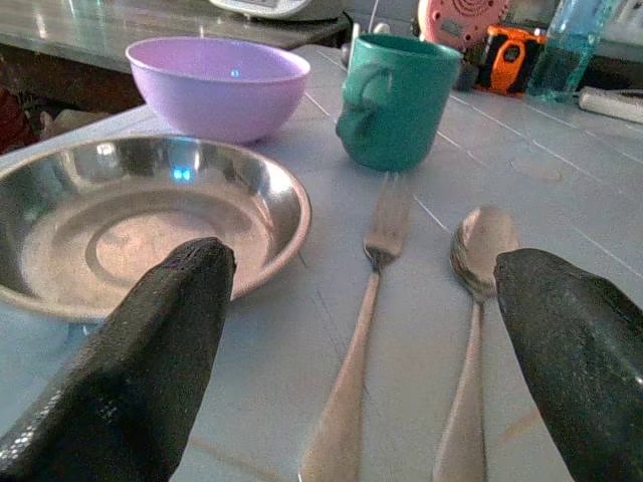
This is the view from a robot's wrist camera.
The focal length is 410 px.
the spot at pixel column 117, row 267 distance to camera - 8.1 inches
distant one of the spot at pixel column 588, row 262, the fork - the spot at pixel column 588, row 262
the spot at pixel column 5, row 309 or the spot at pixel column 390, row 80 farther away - the spot at pixel column 390, row 80
